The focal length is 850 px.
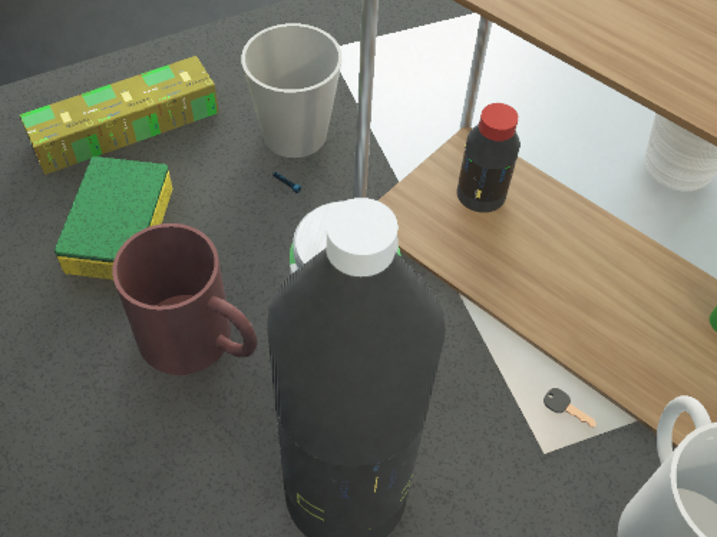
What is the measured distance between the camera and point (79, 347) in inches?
26.45

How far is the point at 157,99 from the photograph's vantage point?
2.557 feet

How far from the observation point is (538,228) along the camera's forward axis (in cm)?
74.8

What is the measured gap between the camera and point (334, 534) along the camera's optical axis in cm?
56.1

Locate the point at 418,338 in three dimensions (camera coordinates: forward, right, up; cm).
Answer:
(39.7, 2.7, -3.3)

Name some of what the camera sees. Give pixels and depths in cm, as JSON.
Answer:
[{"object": "key", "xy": [565, 404], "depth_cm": 65.5}, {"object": "sponge", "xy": [111, 214], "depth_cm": 70.8}]

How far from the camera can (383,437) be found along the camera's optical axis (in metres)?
0.436

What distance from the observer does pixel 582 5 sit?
0.505 meters

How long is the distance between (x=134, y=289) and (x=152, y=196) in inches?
4.17

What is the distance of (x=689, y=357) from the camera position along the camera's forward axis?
68.0 cm

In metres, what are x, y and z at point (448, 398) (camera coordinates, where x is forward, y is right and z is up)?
(0.658, 0.068, -0.100)

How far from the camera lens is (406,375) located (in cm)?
39.9
